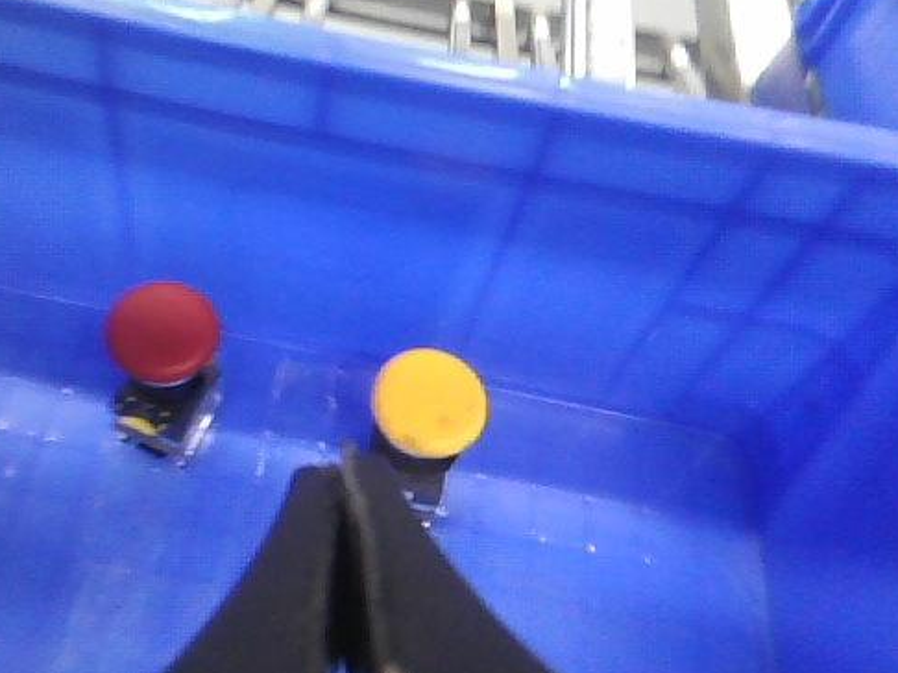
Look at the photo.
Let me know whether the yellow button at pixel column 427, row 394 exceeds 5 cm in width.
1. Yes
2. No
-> 2
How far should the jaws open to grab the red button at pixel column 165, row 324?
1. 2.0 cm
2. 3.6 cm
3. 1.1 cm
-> 2
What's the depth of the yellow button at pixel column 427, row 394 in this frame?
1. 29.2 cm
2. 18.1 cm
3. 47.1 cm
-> 1
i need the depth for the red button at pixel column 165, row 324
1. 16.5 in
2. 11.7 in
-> 2
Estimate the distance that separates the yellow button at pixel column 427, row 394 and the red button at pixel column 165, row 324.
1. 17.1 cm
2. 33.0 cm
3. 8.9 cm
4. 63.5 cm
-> 3
